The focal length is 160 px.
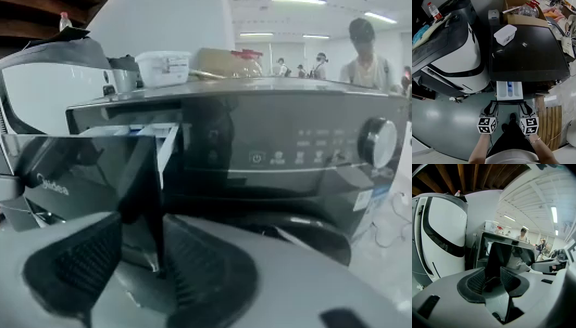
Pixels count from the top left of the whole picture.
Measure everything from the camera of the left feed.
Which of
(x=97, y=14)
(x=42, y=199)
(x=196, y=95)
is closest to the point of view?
(x=42, y=199)

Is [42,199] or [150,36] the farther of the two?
[150,36]

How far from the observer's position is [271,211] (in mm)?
225

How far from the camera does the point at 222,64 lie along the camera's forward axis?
4.097 ft

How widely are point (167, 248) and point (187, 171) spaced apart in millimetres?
121

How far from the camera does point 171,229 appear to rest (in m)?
0.098

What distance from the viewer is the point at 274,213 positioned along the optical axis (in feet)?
0.723

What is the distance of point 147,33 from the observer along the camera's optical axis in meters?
1.166

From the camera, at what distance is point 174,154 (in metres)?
0.207

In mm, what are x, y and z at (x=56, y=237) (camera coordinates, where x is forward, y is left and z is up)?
(49, 59, -35)

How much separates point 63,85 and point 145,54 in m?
0.263

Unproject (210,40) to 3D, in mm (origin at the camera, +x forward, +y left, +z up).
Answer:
(1332, -118, 1144)

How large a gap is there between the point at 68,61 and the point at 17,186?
0.433 m

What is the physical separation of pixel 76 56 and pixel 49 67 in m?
0.099

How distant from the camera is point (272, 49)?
13.629 ft

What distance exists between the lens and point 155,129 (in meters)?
0.220

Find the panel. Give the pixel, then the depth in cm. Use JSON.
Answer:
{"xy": [77, 167], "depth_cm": 9.0}

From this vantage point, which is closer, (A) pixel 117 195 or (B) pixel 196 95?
(A) pixel 117 195
